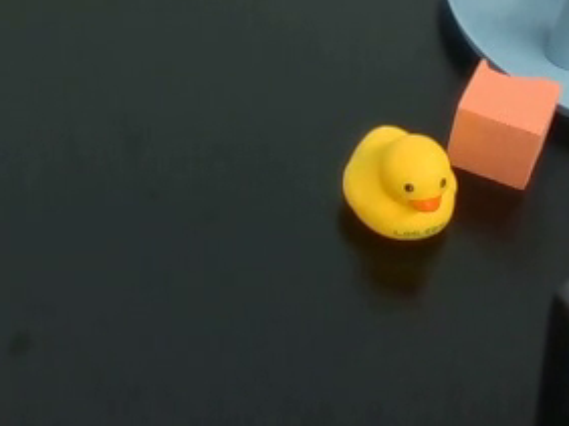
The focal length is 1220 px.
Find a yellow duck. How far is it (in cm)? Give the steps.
Location: (398, 180)
Edges: (346, 168), (452, 200)
Size in pixels = sqrt((452 - 346)^2 + (200 - 168)^2) = 111 px
True size: about 4.6 cm
Depth = focal length * true size / size in pixels = 1220 * 4.6 / 111 = 50.6 cm
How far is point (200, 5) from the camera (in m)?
0.644
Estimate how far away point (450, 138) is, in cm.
55.4
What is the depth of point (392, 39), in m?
0.631
